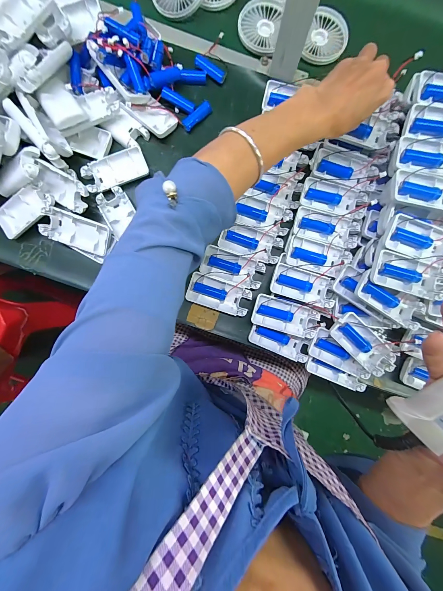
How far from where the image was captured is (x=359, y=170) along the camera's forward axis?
1.194 ft

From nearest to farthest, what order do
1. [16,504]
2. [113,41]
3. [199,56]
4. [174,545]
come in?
[16,504], [174,545], [113,41], [199,56]

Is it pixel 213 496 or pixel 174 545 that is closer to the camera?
pixel 174 545

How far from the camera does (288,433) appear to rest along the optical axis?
20.4cm

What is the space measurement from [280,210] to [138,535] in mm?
380

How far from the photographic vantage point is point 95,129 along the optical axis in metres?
0.36

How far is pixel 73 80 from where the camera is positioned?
34.5 cm

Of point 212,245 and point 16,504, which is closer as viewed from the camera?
point 16,504

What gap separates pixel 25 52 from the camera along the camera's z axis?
0.29 meters

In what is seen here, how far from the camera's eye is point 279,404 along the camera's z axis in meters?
0.49

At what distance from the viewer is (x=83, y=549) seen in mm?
102

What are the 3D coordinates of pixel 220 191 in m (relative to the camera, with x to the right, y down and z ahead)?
(-0.001, -0.091, 0.208)

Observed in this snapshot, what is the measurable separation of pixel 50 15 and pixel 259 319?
48.9cm

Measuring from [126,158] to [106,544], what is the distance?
0.42 meters

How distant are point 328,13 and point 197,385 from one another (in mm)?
602

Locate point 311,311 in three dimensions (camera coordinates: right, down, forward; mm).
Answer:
(133, 24, 351)

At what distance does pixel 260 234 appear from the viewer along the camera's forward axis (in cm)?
36.6

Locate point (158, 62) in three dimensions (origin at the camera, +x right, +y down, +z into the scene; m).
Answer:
(-0.089, -0.333, 0.341)

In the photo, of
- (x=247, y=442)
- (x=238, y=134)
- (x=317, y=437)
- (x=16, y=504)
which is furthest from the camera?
(x=317, y=437)

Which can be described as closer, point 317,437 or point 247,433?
point 247,433

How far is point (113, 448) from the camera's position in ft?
0.38

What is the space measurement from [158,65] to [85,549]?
0.50 m

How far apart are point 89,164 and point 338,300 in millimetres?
418
